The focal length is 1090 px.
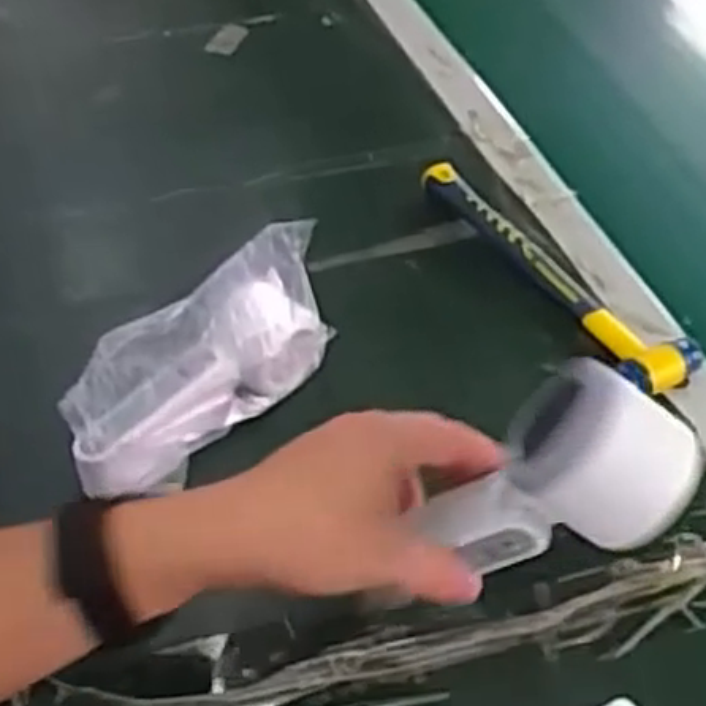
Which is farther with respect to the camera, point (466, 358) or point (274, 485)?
point (466, 358)

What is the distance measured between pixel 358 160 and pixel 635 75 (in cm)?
86.7

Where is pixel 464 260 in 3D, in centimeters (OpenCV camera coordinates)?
(7.5, -6.2, 75.1)

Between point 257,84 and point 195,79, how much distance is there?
52mm

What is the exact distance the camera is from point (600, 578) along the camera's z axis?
0.574 metres

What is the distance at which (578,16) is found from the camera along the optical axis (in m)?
1.607

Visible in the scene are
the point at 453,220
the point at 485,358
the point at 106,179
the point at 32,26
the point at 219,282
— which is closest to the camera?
the point at 219,282

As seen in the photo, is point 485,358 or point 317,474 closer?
point 317,474

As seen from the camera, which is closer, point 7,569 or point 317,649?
point 7,569

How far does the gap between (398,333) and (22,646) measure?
352mm

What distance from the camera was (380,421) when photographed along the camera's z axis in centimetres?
46.0

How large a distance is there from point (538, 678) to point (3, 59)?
0.694 m

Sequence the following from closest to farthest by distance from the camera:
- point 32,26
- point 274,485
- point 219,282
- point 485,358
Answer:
point 274,485 < point 219,282 < point 485,358 < point 32,26

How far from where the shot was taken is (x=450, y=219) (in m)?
0.783

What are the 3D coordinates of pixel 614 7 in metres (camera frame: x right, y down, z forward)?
(0.357, -0.472, 1.548)

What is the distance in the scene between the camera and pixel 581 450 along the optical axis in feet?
1.335

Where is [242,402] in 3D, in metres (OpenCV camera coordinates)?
(-0.063, 0.029, 0.623)

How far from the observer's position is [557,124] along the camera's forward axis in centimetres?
170.7

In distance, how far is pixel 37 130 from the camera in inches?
34.85

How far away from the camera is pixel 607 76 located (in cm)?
161.3

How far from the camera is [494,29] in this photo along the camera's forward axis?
67.44 inches

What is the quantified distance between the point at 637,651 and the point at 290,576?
0.198m

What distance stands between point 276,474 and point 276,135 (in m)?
0.479
